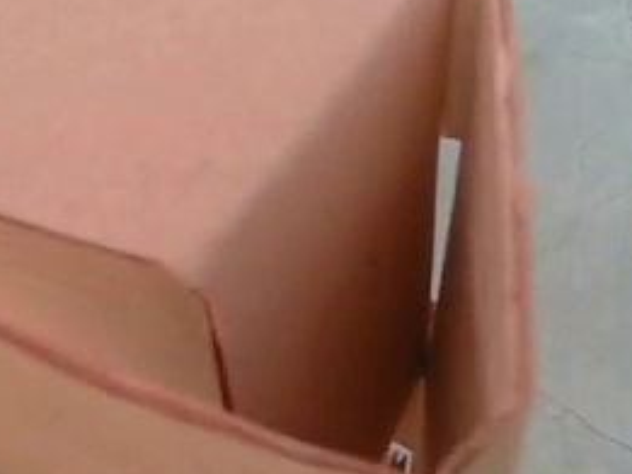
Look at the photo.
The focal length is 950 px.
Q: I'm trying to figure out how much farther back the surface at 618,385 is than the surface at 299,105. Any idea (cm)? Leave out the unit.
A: 10.2
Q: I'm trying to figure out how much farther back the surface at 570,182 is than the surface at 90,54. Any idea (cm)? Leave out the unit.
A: 11.1
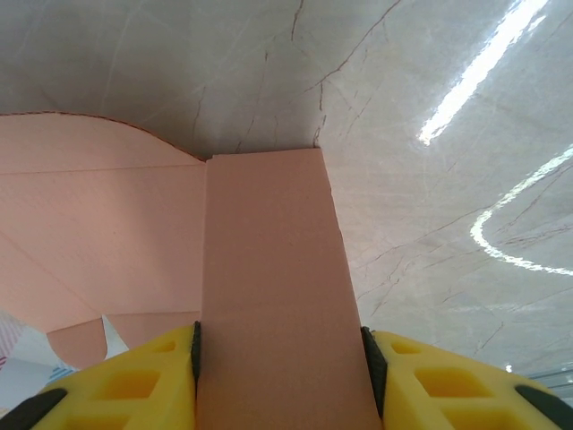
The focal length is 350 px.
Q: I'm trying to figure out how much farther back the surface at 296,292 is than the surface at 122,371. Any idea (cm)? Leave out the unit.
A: 2.4
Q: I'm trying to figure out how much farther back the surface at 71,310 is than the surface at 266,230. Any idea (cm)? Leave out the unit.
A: 12.1
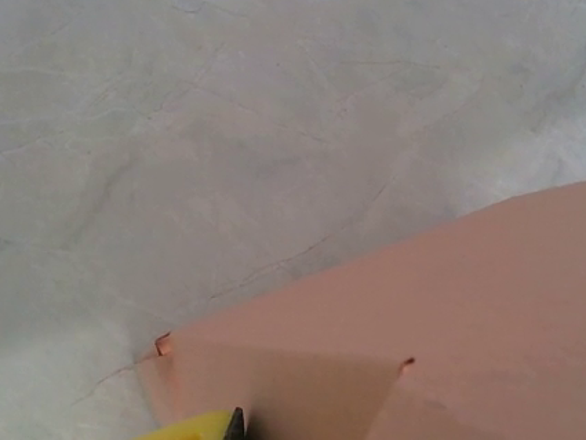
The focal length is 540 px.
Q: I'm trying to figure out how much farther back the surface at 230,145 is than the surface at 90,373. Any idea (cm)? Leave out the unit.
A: 4.1
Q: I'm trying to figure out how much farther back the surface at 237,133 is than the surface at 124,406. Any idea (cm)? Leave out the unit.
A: 4.2
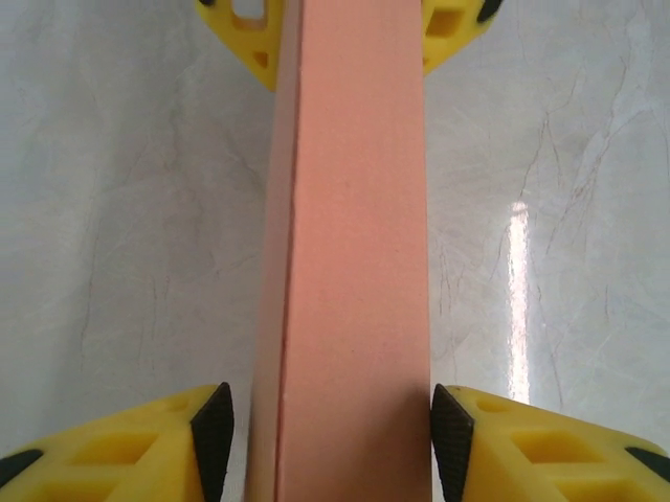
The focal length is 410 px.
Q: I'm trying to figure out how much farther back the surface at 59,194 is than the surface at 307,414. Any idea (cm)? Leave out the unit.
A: 12.4
